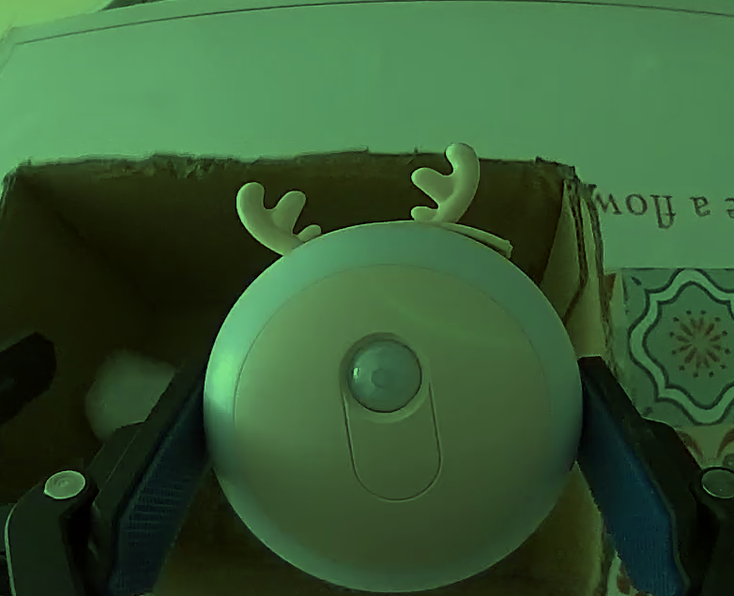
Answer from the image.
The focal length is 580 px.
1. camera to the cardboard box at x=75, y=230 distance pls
258 mm.
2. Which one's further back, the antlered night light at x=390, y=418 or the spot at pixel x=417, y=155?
The spot at pixel x=417, y=155.
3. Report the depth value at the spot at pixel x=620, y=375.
302 mm.
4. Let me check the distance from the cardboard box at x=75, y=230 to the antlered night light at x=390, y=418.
226 mm.
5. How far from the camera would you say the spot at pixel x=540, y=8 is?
438 mm.
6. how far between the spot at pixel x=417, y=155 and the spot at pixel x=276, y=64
302 mm.
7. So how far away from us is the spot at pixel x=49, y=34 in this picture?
538 mm.
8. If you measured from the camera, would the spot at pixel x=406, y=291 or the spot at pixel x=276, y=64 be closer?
The spot at pixel x=406, y=291.
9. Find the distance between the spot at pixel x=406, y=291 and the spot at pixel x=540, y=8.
445 mm.
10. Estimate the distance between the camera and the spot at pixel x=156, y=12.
514 mm.
